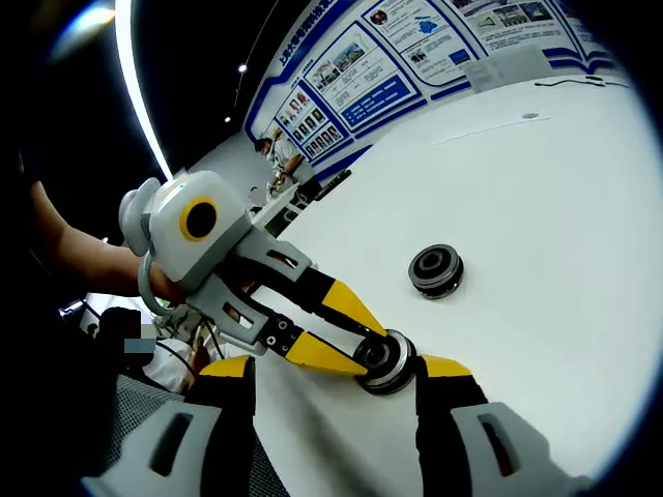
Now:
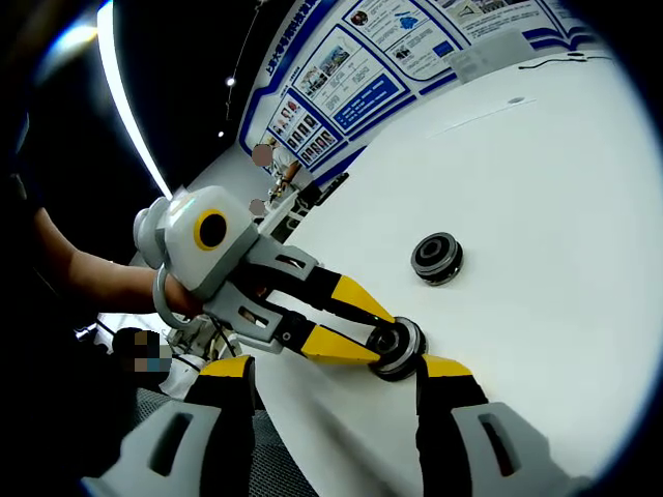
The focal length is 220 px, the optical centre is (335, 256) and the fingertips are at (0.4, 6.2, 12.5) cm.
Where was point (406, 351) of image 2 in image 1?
[396, 366]
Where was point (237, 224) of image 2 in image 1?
[228, 214]
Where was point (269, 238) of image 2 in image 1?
[263, 231]
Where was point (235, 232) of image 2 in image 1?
[225, 223]
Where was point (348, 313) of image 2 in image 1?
[338, 320]
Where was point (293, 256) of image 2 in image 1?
[286, 253]
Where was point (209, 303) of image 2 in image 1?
[193, 296]
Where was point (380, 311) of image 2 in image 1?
[372, 322]
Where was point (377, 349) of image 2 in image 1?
[365, 362]
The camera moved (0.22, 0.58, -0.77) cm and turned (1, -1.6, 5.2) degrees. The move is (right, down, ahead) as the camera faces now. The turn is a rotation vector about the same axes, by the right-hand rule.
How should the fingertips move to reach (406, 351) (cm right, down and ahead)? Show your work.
In image 1: (396, 366)
Lens distortion: too large to triangulate
Depth by eye ~ 11.9 cm
Right of the camera ~ 4.3 cm
Down from the camera ~ 5.7 cm
From the fingertips = (right, down, depth) - fingertips = (4.3, 5.7, 11.9) - (0.4, 6.2, 12.5) = (3.9, -0.5, -0.6) cm
If I closed now, would that point be between the fingertips? maybe
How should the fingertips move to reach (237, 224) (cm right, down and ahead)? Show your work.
In image 1: (228, 214)
Lens distortion: small
Without the rotation = (228, 214) rotated by (-1, 1.6, -5.2) degrees = (233, 228)
Shift in x = 233 - 237 = -4 px, too small to triangulate
Depth by eye ~ 14.5 cm
Right of the camera ~ -7.0 cm
Down from the camera ~ -2.3 cm
From the fingertips = (right, down, depth) - fingertips = (-7.0, -2.3, 14.5) - (0.4, 6.2, 12.5) = (-7.4, -8.5, 2.0) cm
If I closed now, would that point be between the fingertips? no
